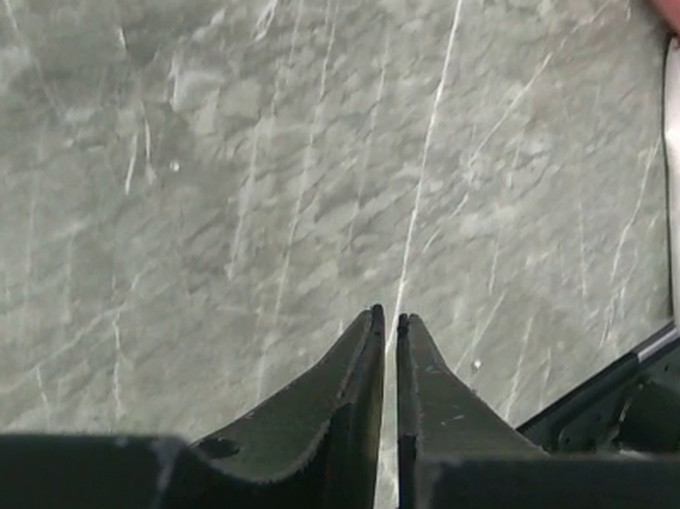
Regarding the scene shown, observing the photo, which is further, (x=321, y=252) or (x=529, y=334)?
(x=529, y=334)

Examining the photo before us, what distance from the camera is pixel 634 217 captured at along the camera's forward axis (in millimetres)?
505

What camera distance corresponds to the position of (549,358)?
0.489m

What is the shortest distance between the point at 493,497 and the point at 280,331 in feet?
1.055

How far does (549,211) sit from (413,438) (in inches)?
15.44

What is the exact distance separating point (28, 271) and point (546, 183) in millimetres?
310

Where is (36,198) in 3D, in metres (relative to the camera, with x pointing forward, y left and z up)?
(0.271, 0.116, 0.022)

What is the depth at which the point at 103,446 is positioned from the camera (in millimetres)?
36

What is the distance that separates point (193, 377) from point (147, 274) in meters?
0.058

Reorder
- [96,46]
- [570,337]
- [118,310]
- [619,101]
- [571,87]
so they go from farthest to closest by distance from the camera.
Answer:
1. [570,337]
2. [619,101]
3. [571,87]
4. [118,310]
5. [96,46]

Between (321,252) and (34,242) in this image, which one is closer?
(34,242)

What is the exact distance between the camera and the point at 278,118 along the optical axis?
0.318 metres

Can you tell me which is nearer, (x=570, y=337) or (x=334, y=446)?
(x=334, y=446)

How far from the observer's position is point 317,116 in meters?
0.328

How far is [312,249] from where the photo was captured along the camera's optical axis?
347mm

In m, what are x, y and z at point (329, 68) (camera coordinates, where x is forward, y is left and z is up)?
(0.325, 0.004, 0.090)

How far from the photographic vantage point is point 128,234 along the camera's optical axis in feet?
0.965

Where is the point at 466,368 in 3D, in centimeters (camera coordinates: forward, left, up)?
(43.8, -8.4, -7.6)

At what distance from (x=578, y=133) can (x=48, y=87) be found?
12.82 inches

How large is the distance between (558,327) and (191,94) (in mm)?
321

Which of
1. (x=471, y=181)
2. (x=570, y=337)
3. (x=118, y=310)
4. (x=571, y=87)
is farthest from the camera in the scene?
(x=570, y=337)

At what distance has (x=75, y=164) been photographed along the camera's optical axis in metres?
0.276

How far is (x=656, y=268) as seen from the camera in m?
0.544
